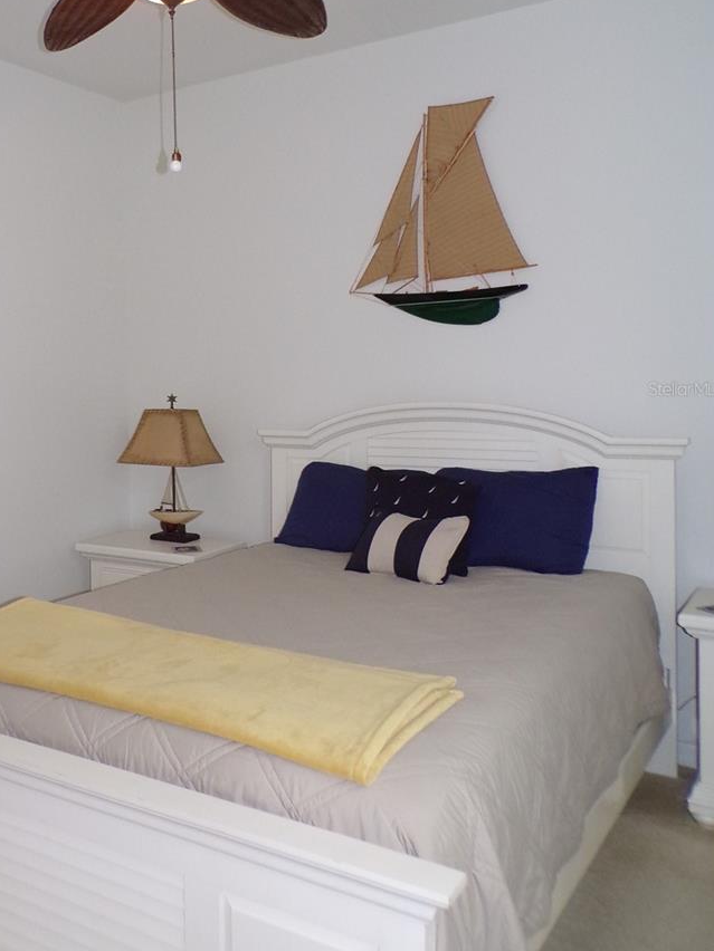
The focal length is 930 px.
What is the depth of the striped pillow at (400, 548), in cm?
319.7
